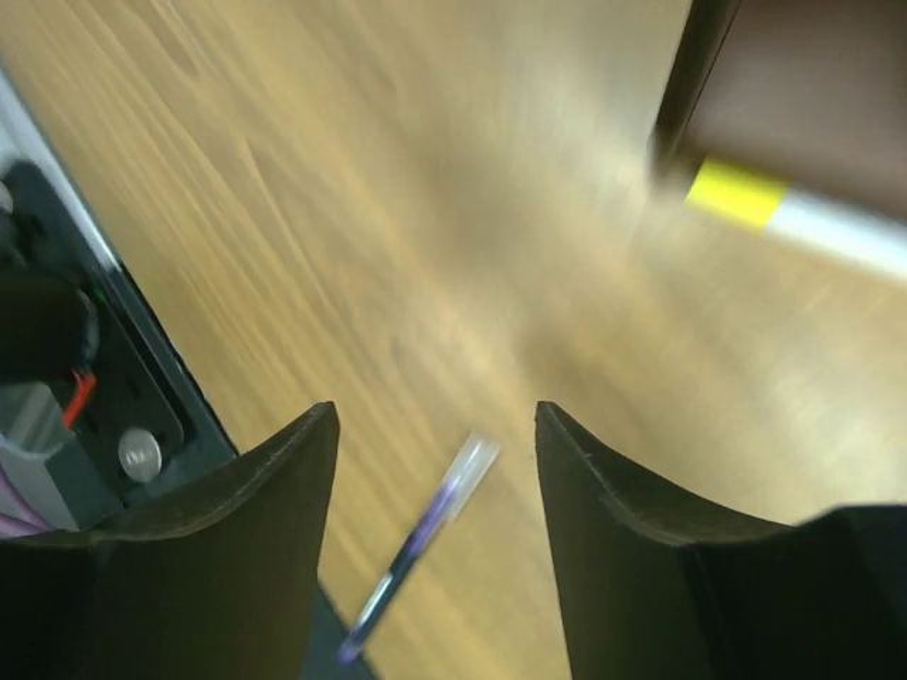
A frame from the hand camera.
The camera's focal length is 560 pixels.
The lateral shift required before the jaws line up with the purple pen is 0.015 metres right.
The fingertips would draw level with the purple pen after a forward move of 0.044 metres.
